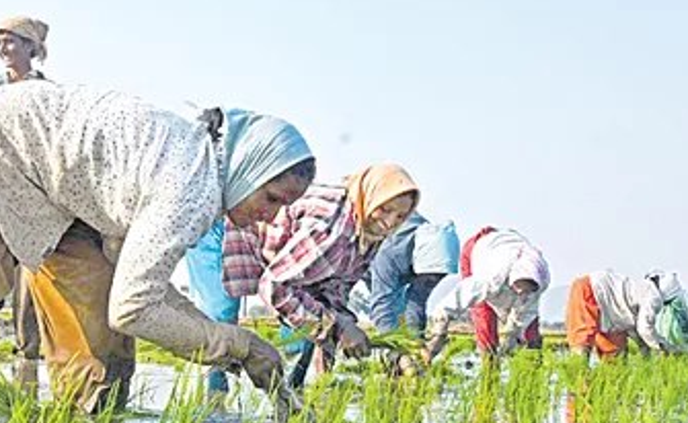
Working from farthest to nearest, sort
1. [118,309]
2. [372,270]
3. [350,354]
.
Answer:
1. [372,270]
2. [350,354]
3. [118,309]

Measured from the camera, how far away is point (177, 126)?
3.23 metres

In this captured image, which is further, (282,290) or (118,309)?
(282,290)

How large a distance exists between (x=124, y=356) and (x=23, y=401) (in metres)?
1.29

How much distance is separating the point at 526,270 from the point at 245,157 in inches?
131

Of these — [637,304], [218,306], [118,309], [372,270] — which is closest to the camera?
[118,309]

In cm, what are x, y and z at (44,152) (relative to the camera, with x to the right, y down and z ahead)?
(-77, -15, 331)

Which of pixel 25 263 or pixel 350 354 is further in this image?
pixel 350 354

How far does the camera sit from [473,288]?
6439mm

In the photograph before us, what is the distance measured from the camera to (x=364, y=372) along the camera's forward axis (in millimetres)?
4105

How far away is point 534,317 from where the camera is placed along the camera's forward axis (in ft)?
23.4

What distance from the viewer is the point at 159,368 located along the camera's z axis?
7.76 meters

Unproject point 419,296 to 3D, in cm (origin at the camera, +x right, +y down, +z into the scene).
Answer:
(43, 48, 710)

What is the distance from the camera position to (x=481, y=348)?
730 centimetres

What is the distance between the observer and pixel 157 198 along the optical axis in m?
3.07

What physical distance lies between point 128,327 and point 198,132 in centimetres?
53

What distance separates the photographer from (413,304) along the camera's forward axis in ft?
23.3

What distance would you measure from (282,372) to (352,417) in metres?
1.06

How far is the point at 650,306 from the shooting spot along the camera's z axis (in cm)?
844

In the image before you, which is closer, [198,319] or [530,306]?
[198,319]

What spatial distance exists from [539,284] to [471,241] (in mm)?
990

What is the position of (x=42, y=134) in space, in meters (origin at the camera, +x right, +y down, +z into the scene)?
(-0.77, -0.20, 3.29)

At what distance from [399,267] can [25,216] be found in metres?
3.59
